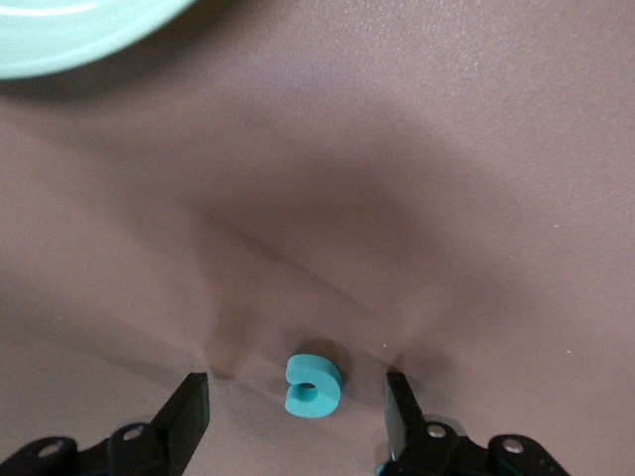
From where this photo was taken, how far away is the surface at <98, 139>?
roughly 0.123 m
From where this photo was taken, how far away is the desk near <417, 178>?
roughly 0.120 m
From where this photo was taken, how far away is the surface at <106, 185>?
roughly 0.129 m
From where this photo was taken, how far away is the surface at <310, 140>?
roughly 0.119 m
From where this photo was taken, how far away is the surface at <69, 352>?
roughly 0.156 m
